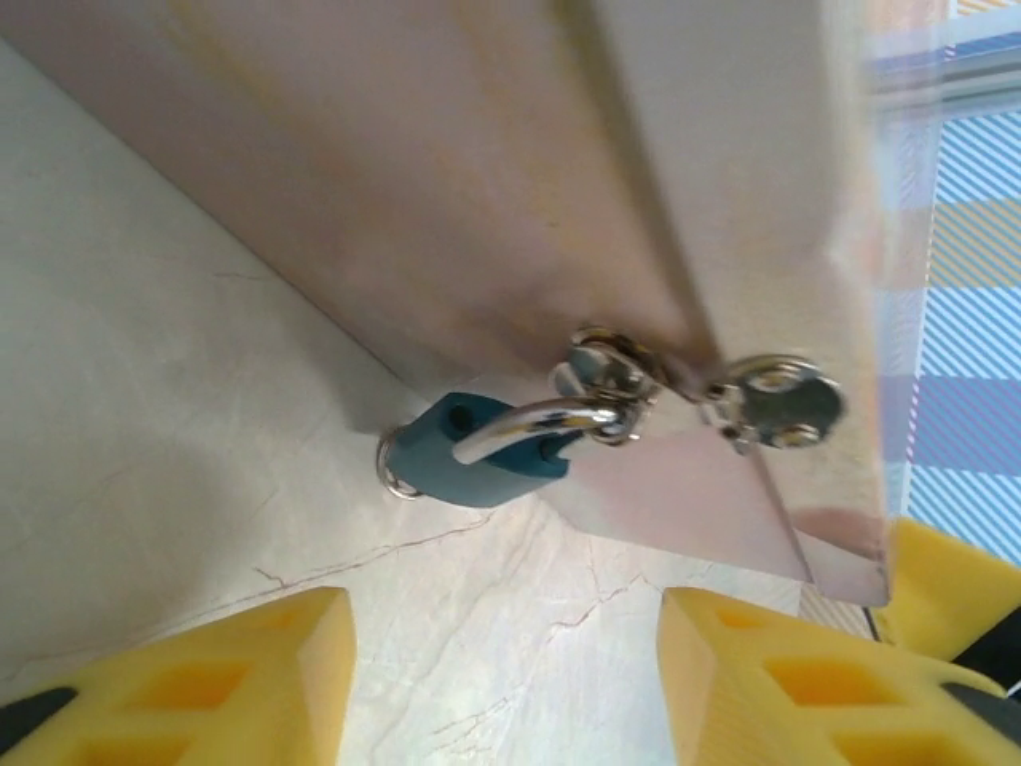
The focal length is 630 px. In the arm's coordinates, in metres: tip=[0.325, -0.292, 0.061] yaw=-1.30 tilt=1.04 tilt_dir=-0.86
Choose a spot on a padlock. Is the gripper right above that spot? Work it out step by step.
Padlock: at (471, 454)
Going straight down, the gripper lands at: (314, 567)
Gap right in the image ~ -0.001 m
Gap up in the image ~ 0.024 m
Image right, in the arm's axes = (cos(yaw), sin(yaw)) = (cos(-1.30), sin(-1.30)) = (0.267, -0.964)
Image up, in the arm's axes = (-sin(yaw), cos(yaw)) = (0.964, 0.267)
Move = gap right * image right + gap up * image up = -0.001 * (0.267, -0.964) + 0.024 * (0.964, 0.267) = (0.023, 0.007) m
Goal = tip + move = (0.325, -0.292) + (0.023, 0.007) = (0.348, -0.285) m
Length of the move = sqrt(0.023**2 + 0.007**2) = 0.024 m
Lined up (within 0.02 m)? 0.024 >= 0.02, so no
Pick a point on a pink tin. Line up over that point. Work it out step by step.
Pink tin: at (479, 160)
Going straight down, the gripper lands at: (314, 567)
Gap right in the image ~ -0.024 m (as if seen from straight overhead; perspective puts the point's pixel right of the landing spot)
Gap up in the image ~ 0.060 m
Image right, in the arm's axes = (cos(yaw), sin(yaw)) = (cos(-1.30), sin(-1.30)) = (0.267, -0.964)
Image up, in the arm's axes = (-sin(yaw), cos(yaw)) = (0.964, 0.267)
Move = gap right * image right + gap up * image up = -0.024 * (0.267, -0.964) + 0.060 * (0.964, 0.267) = (0.051, 0.039) m
Goal = tip + move = (0.325, -0.292) + (0.051, 0.039) = (0.376, -0.253) m
Length of the move = sqrt(0.051**2 + 0.039**2) = 0.064 m
Lined up to begin with (within 0.02 m)? 0.064 >= 0.02, so no
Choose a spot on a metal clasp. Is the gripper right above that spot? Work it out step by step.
Metal clasp: at (607, 375)
Going straight down, the gripper lands at: (314, 567)
Gap right in the image ~ -0.002 m
Gap up in the image ~ 0.037 m
Image right, in the arm's axes = (cos(yaw), sin(yaw)) = (cos(-1.30), sin(-1.30)) = (0.267, -0.964)
Image up, in the arm's axes = (-sin(yaw), cos(yaw)) = (0.964, 0.267)
Move = gap right * image right + gap up * image up = -0.002 * (0.267, -0.964) + 0.037 * (0.964, 0.267) = (0.035, 0.012) m
Goal = tip + move = (0.325, -0.292) + (0.035, 0.012) = (0.360, -0.280) m
Length of the move = sqrt(0.035**2 + 0.012**2) = 0.037 m
Lined up (within 0.02 m)? 0.037 >= 0.02, so no
